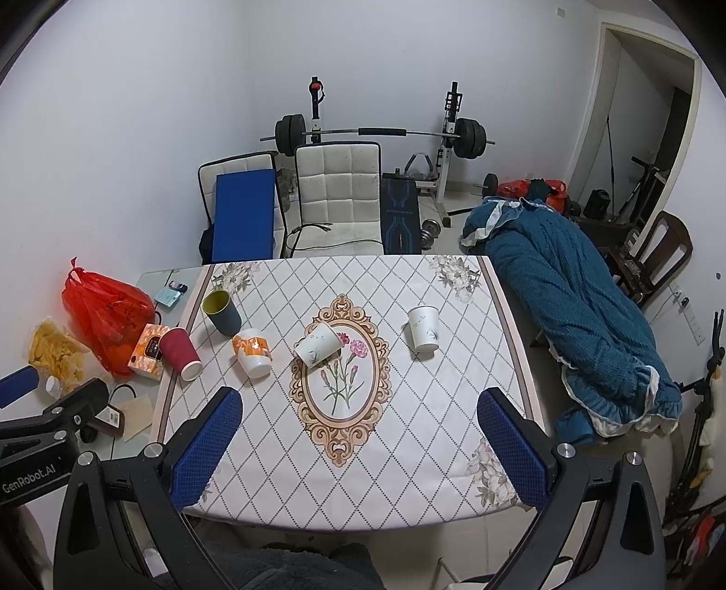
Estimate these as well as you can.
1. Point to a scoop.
scoop not visible
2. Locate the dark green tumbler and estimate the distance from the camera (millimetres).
(222, 312), 572 mm
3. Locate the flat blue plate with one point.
not found
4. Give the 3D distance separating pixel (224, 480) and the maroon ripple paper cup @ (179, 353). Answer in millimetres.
297
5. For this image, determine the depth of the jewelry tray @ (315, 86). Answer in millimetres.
no jewelry tray in this image
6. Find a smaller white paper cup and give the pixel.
(422, 328)
